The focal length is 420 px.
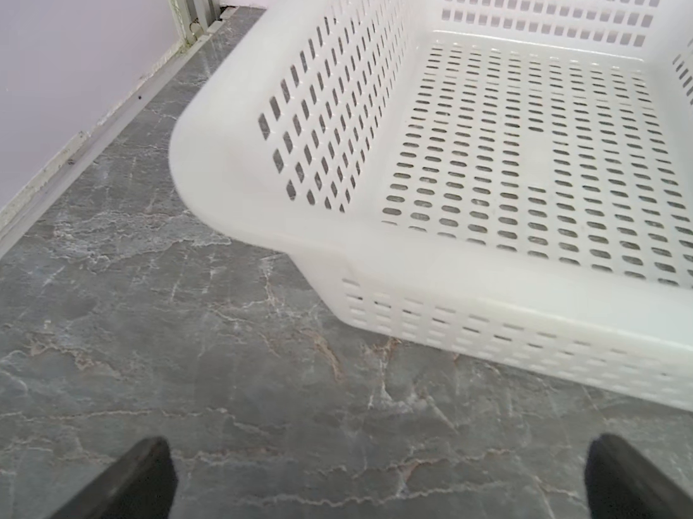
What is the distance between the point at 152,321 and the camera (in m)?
0.21

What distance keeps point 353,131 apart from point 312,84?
0.170 feet

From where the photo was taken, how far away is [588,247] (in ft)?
0.71

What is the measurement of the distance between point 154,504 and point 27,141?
0.30 meters

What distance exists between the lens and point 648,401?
0.584ft

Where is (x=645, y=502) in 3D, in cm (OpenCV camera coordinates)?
(5.3, 4.0, 7.6)

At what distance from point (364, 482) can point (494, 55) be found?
0.31m

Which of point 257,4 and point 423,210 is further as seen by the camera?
point 257,4

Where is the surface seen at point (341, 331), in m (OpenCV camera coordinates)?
(-0.001, 0.030, 0.203)

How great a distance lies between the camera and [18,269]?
23.0cm

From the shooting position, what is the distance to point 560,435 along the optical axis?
0.566 feet

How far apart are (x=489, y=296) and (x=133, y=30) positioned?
408mm

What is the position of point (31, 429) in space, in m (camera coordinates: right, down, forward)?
(-0.124, 0.062, 0.183)

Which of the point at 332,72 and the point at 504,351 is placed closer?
the point at 504,351

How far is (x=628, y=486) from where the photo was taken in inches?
3.17

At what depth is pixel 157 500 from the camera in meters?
0.10

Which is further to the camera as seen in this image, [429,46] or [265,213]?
[429,46]

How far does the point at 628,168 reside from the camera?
251mm

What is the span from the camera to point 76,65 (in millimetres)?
329

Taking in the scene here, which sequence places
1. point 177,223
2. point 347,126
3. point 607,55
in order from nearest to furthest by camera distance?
point 347,126 → point 177,223 → point 607,55

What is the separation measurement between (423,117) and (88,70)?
26.6 cm

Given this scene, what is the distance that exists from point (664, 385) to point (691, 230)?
12.2 centimetres

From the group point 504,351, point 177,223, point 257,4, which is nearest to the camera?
point 504,351
